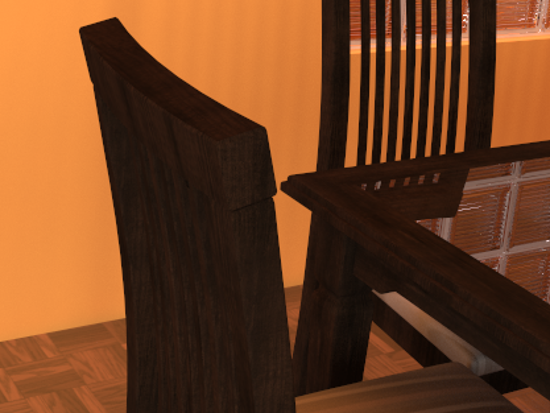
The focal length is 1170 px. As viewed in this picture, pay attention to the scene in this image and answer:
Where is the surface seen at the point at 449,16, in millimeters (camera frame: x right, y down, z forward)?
(344, -376, 2307)

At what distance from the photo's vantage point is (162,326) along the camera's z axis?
96 cm

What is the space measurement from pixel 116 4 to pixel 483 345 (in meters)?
1.05

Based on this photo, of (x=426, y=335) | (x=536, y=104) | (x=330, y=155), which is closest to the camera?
(x=426, y=335)

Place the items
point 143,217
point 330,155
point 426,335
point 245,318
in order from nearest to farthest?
point 245,318, point 143,217, point 426,335, point 330,155

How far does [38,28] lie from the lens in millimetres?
1855

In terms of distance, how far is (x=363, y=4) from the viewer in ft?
5.07

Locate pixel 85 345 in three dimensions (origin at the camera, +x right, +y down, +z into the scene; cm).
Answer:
(-33, 24, 204)

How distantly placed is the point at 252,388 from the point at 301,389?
95 centimetres

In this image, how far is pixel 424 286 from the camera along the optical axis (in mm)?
1071

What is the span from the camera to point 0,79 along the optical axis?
185cm

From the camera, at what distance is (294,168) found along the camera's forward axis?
2.22 metres

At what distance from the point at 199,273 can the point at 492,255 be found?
1.22ft

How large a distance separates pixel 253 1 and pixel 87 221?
1.58 ft

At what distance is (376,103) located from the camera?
1.59m

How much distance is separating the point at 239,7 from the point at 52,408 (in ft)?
2.45

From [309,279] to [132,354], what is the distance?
0.63m

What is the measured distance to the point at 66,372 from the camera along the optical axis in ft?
6.41

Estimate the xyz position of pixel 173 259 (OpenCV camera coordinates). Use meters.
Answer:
(-0.08, 0.04, 0.88)

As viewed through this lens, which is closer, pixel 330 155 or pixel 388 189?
pixel 388 189

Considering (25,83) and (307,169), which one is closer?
(25,83)

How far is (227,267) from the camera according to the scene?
728mm

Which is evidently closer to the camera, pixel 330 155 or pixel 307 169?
pixel 330 155
